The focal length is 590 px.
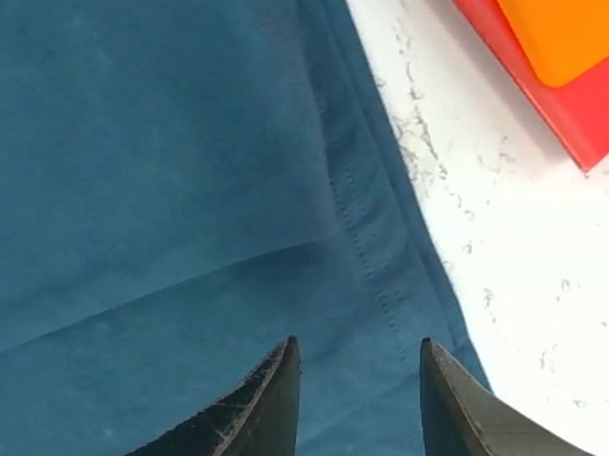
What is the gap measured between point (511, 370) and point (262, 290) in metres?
0.099

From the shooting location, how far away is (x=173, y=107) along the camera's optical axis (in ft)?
0.628

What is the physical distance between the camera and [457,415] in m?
0.091

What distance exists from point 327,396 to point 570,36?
0.476 feet

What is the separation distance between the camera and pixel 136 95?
0.190 metres

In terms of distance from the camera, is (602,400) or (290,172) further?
(602,400)

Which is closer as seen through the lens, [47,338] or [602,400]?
[47,338]

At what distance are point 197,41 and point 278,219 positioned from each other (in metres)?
0.060

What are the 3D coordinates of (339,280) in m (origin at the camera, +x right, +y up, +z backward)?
(0.012, -0.018, -0.204)

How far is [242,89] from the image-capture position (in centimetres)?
19.3

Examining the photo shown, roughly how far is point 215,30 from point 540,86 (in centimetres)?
10.4

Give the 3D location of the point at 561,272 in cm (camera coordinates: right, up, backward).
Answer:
(9.7, -1.7, -21.4)

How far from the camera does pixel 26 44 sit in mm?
186

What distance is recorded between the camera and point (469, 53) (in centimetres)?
20.5

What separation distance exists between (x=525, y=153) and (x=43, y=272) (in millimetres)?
167

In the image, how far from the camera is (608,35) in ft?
0.616

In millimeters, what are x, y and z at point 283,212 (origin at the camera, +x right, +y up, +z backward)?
(-7, 5, -200)

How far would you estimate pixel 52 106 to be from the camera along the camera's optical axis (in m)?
0.188

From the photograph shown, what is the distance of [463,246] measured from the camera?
209 millimetres

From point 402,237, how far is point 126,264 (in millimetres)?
92
